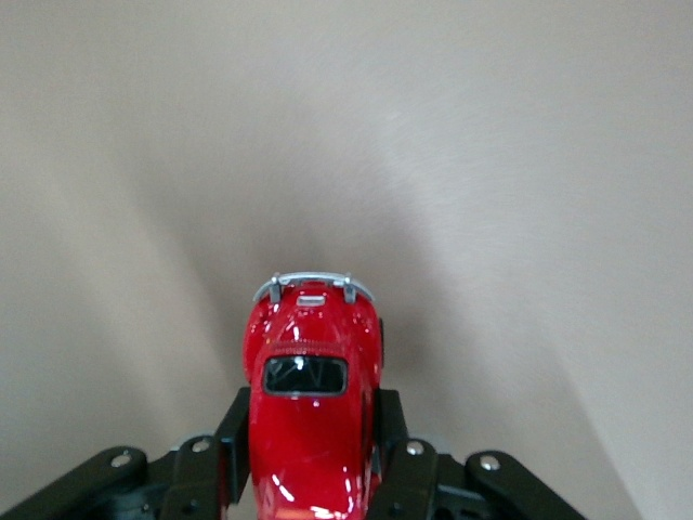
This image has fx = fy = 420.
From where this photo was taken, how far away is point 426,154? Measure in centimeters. about 19.2 cm
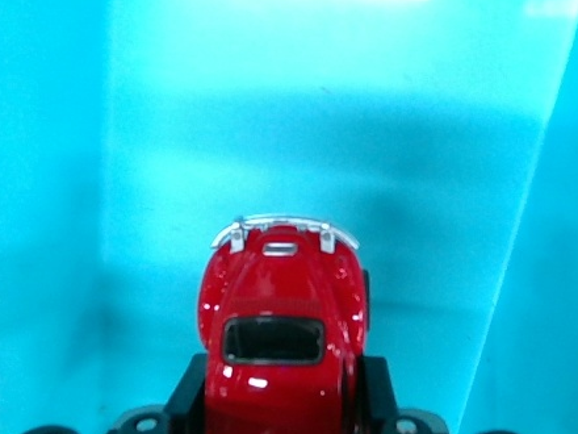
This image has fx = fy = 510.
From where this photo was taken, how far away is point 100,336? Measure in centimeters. about 30.5 cm
